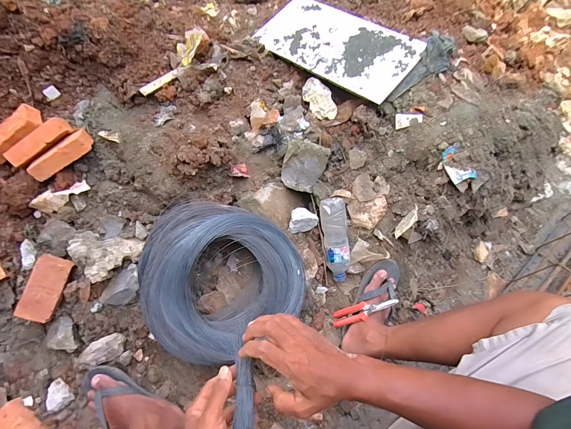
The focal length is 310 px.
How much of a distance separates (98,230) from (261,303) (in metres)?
0.465

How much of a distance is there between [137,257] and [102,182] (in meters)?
0.240

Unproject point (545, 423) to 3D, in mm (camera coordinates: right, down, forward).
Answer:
(262, 210, 311)

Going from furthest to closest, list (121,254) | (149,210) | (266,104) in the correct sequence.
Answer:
(266,104)
(149,210)
(121,254)

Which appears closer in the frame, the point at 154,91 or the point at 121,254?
the point at 121,254

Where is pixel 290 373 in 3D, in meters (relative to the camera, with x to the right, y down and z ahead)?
(0.006, 0.202, 0.391)

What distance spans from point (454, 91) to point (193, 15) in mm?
878

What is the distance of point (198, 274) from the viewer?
78.5cm

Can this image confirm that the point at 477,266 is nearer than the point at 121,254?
No

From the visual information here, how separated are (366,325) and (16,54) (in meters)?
1.110

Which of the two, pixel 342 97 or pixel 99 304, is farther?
pixel 342 97

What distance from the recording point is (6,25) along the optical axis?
761 mm

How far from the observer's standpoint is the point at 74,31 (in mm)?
776

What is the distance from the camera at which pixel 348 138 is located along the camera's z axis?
87.9 centimetres

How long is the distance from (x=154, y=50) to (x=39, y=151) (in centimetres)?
40.6

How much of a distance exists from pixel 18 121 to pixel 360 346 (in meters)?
0.997

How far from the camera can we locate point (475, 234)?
3.052 feet

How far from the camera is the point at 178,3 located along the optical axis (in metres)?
1.077

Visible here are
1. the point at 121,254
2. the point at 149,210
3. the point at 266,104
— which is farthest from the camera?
the point at 266,104

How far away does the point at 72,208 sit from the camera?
778mm

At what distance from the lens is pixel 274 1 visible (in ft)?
3.603

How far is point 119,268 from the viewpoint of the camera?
29.36 inches

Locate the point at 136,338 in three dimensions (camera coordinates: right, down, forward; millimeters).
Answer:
(-363, 300, 746)
